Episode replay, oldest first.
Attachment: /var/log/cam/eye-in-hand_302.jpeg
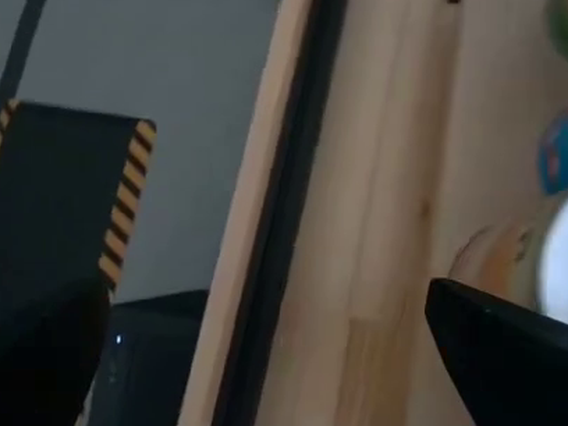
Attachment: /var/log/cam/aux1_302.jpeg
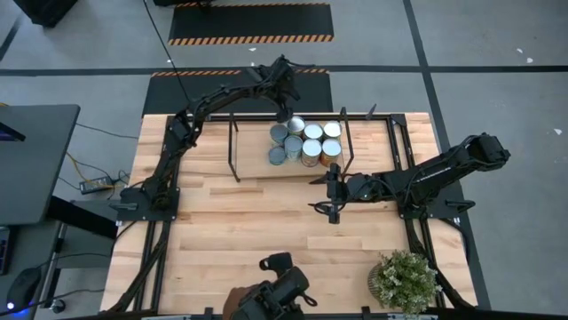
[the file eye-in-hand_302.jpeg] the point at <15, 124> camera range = 112.9 cm
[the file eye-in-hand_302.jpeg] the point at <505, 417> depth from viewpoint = 8.6 cm
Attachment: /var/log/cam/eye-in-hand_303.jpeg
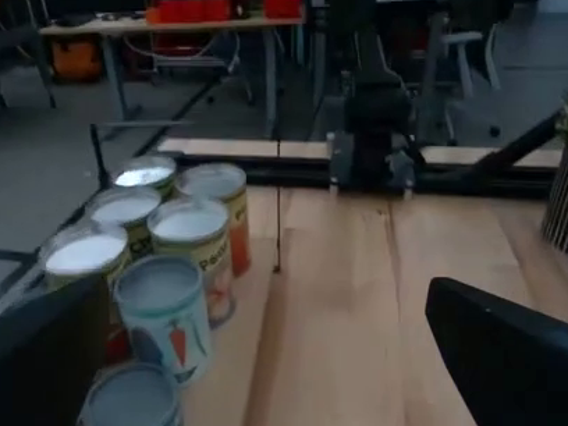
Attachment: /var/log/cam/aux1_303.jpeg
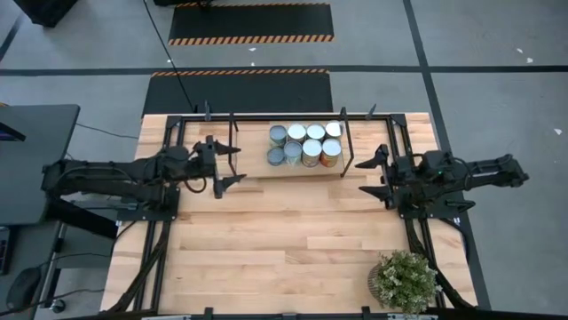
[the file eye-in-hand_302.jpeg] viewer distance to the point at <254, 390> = 22.0 cm
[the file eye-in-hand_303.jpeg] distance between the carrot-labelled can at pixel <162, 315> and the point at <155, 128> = 329.2 cm
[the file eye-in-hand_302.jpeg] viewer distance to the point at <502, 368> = 8.7 cm
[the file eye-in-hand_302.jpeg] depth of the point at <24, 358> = 6.4 cm
